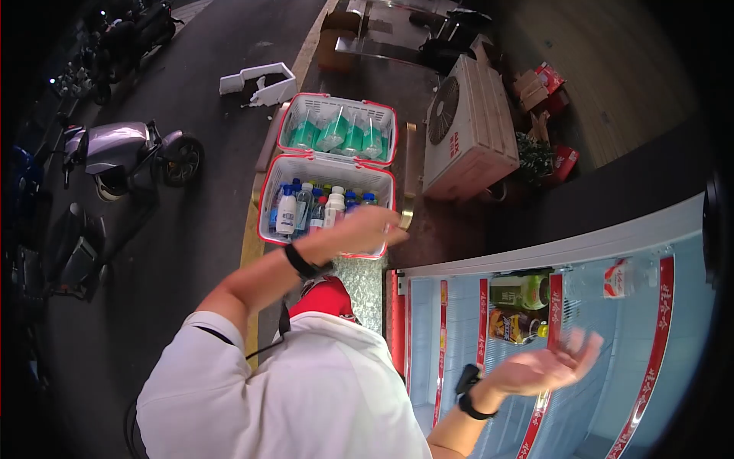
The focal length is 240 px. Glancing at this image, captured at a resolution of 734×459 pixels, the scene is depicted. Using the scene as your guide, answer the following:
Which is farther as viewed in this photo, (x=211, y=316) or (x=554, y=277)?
(x=554, y=277)

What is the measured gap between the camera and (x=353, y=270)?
1.404m

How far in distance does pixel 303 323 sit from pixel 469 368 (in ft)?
1.200

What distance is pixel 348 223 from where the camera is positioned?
15.26 inches

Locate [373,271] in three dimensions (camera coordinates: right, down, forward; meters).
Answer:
(0.061, 0.249, 1.418)

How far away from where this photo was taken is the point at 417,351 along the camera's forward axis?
3.643 feet

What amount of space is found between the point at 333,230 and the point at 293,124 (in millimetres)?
708

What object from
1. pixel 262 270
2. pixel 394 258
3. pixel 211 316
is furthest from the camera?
pixel 394 258

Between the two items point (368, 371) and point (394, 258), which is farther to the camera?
point (394, 258)

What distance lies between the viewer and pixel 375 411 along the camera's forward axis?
0.272 meters

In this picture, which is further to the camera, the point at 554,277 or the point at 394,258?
the point at 394,258

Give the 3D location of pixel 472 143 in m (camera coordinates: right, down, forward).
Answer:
(0.491, -0.391, 0.933)

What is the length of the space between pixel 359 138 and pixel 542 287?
0.768m

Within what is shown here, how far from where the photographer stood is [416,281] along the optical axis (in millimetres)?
1151

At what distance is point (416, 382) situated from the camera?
3.523 feet

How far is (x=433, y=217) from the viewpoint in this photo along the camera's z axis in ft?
4.901

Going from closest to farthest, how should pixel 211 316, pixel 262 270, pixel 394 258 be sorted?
pixel 211 316, pixel 262 270, pixel 394 258

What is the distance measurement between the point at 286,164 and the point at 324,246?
525 millimetres

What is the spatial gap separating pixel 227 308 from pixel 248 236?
1204mm

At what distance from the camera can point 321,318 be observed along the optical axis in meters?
0.511

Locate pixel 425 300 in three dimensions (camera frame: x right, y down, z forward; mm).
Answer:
(325, 374, 1176)

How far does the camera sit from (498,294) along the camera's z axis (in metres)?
0.538

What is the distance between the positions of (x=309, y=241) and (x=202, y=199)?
1.434 meters
